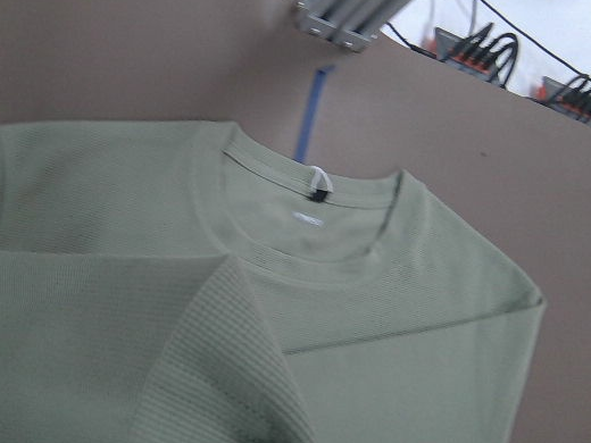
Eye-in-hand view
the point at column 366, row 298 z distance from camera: 45 cm
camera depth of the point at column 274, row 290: 41 cm
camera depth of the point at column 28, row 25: 35 cm
